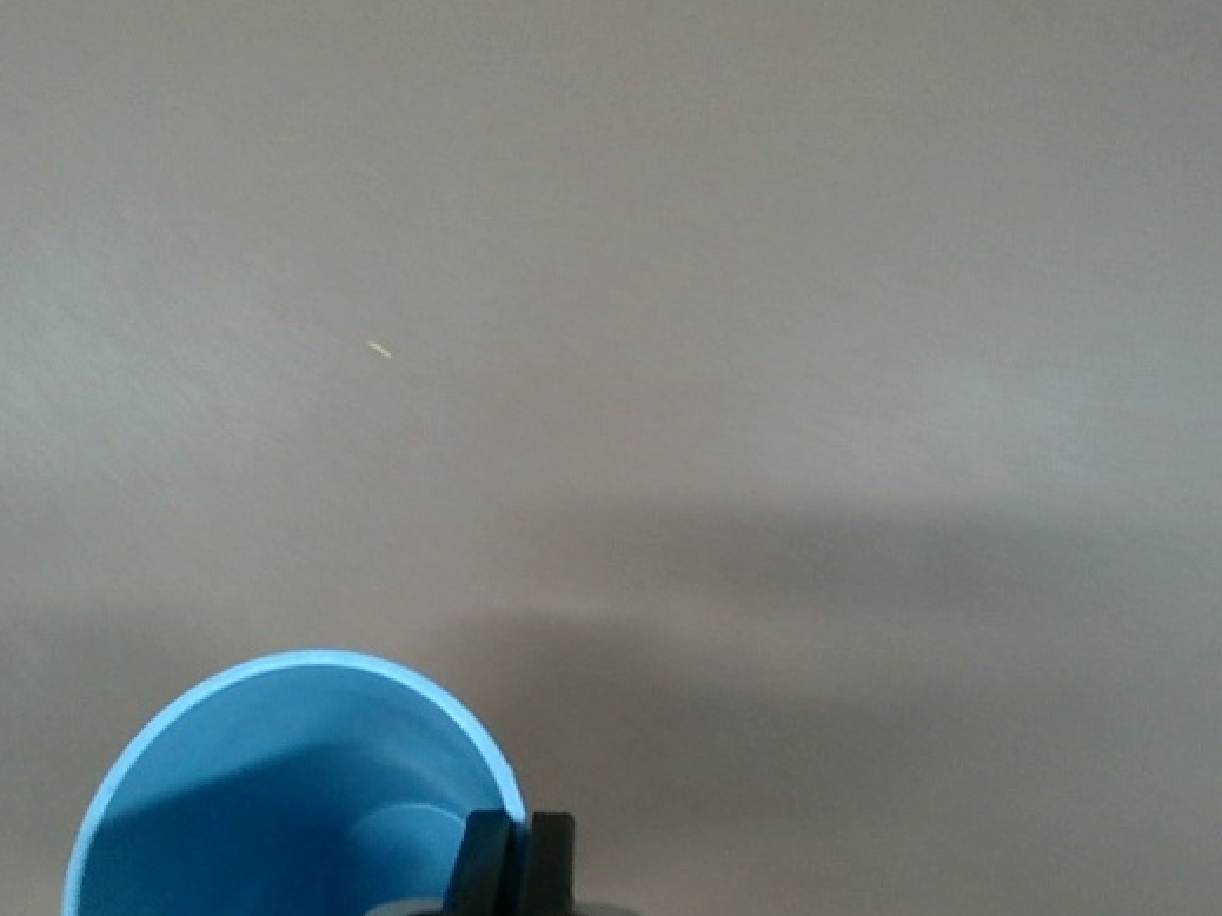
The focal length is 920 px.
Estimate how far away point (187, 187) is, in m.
0.280
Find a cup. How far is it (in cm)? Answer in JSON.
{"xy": [267, 808], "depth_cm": 19.0}
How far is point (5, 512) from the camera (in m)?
0.285
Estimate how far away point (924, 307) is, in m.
0.308
